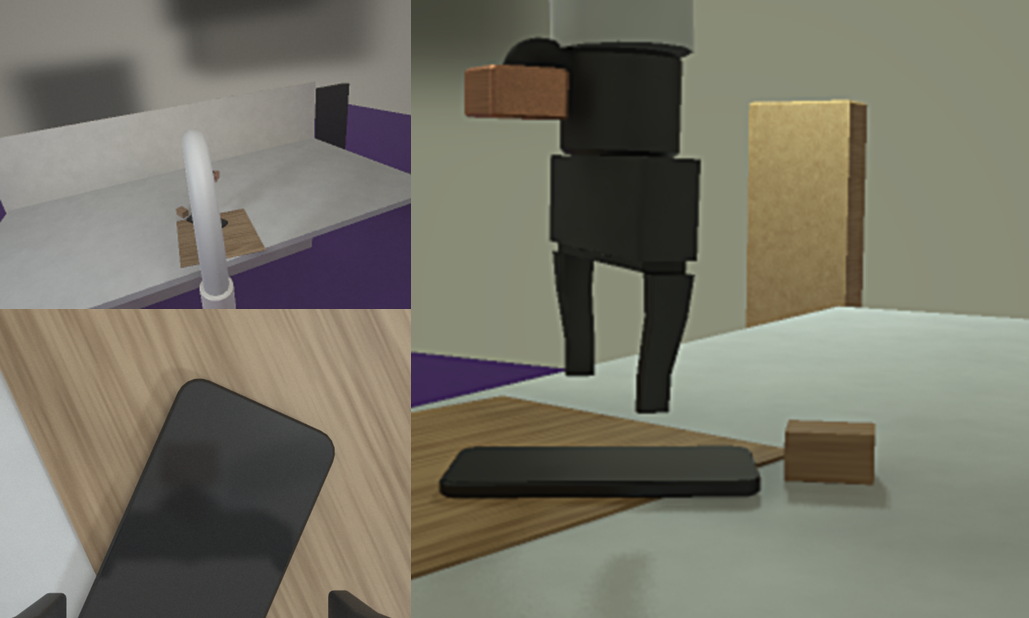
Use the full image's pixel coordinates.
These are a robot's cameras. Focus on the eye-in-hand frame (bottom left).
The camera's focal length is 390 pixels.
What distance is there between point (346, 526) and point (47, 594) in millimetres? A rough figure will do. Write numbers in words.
One hundred twenty-eight millimetres
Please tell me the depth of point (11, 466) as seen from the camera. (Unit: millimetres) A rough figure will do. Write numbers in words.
One hundred seventy-five millimetres
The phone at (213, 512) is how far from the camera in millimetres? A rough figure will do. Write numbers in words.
One hundred sixty-eight millimetres
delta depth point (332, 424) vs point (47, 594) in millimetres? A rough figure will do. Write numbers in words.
Forty-nine millimetres
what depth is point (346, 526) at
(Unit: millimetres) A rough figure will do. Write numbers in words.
One hundred seventy-nine millimetres
